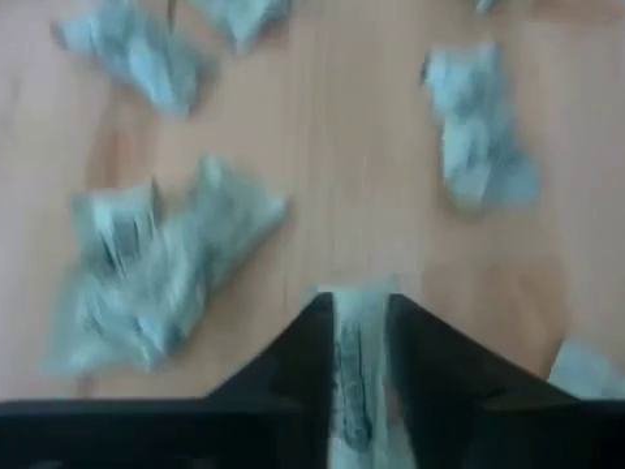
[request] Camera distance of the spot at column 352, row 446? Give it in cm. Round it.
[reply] About 11 centimetres.
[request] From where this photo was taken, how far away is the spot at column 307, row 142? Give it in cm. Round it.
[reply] About 14 centimetres.
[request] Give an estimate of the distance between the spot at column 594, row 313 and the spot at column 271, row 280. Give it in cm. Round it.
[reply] About 10 centimetres.
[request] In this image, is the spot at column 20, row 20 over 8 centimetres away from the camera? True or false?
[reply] True.
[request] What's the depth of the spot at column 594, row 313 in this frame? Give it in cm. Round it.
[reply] About 12 centimetres.
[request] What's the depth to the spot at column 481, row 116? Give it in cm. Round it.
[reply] About 13 centimetres.
